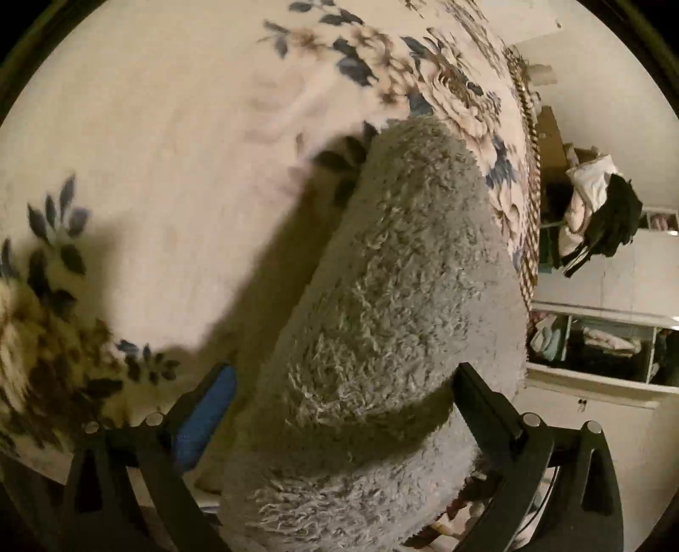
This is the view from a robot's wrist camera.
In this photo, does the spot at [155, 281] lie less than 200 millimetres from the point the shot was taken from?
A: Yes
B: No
A: Yes

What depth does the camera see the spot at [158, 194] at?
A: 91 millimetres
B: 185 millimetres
A: 91 millimetres

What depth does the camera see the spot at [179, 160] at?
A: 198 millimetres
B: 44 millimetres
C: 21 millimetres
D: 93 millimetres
D: 93 millimetres

